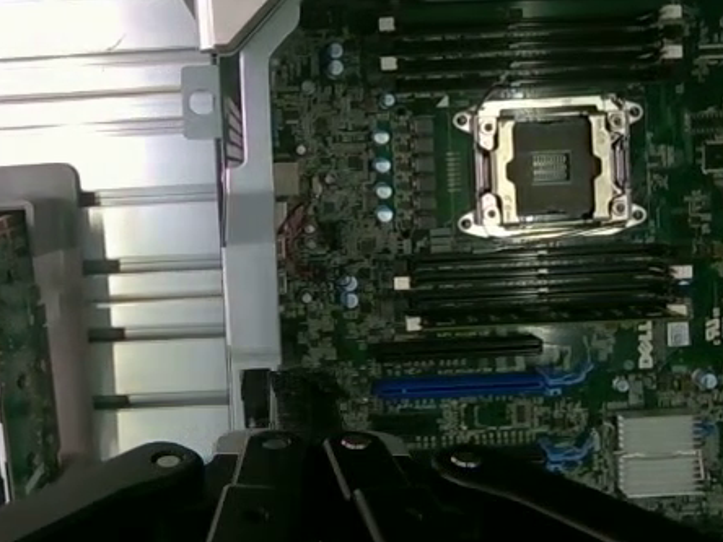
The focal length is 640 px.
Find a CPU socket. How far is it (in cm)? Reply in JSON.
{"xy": [552, 157], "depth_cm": 34.3}
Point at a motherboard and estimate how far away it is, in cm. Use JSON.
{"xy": [538, 196], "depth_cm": 34.4}
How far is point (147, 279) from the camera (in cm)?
37.3
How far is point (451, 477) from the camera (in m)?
0.096
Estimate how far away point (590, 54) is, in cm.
34.1
